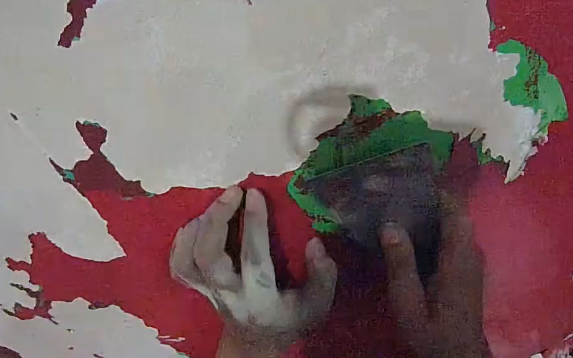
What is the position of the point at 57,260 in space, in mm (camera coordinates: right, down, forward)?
(-170, 60, 250)

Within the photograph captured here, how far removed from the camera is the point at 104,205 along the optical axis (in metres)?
0.222

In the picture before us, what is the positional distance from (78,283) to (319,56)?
0.820ft

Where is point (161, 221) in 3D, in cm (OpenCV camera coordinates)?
(-8.0, 2.7, 24.0)

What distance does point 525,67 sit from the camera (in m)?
0.192

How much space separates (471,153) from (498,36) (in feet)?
0.267

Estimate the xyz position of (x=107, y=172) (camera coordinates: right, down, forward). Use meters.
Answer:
(-0.101, -0.005, 0.205)

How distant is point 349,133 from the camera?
21.3cm

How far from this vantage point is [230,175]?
22.3 cm

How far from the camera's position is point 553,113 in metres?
0.218

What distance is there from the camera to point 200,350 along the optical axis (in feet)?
1.205

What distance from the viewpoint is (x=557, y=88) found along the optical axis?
0.672 ft

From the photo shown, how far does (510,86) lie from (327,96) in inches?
4.50

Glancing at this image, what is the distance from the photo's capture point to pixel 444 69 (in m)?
0.192

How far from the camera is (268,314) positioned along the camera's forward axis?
23.5 cm
